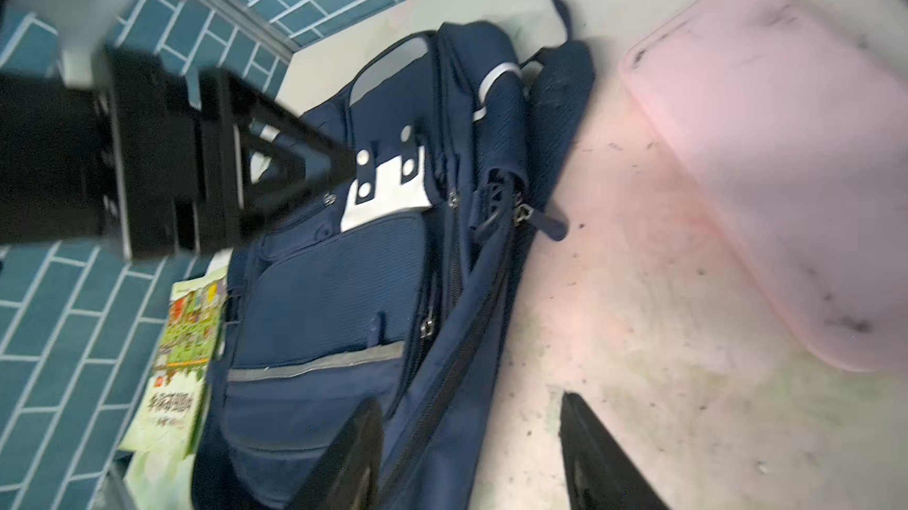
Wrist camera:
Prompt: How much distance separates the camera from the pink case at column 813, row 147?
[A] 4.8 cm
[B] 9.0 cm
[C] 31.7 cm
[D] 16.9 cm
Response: [D]

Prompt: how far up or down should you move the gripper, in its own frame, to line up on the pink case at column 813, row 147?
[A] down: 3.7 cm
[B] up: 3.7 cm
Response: [B]

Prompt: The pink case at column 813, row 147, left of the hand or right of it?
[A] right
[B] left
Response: [A]

